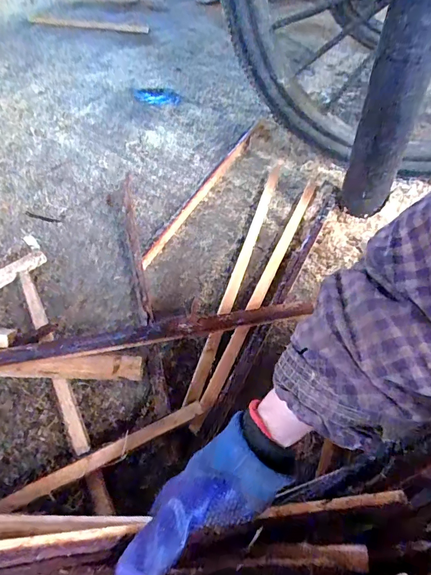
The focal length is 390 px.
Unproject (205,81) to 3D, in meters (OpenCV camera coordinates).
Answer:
(-0.028, -0.587, 1.102)

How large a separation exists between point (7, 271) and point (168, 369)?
0.31 m

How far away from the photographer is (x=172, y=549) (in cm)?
26.6

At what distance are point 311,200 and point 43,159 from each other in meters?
0.59

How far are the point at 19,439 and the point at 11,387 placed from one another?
72 mm

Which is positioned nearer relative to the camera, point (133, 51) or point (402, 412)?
point (402, 412)

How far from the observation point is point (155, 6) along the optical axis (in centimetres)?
158.9

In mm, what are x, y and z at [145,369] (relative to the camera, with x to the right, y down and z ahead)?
(-92, 108, 510)

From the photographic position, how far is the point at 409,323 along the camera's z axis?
0.21 m

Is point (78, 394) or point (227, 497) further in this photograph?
point (78, 394)

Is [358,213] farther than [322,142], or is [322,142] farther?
[322,142]

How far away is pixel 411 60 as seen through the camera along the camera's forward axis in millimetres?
491

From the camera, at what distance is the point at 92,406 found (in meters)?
0.49

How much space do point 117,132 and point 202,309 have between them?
0.55 m

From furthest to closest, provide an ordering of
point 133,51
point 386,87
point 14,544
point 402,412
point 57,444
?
point 133,51
point 386,87
point 57,444
point 14,544
point 402,412

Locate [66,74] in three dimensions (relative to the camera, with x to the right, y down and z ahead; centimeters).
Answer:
(-43.9, -62.8, 114.1)

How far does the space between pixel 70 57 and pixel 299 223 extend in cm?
99.5

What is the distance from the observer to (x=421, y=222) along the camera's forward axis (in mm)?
222

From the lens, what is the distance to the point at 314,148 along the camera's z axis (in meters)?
0.80

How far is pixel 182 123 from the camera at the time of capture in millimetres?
948

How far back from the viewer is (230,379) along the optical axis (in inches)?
19.64

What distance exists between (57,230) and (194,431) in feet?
1.49

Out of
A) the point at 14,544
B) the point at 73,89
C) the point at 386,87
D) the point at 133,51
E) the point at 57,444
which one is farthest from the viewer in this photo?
the point at 133,51
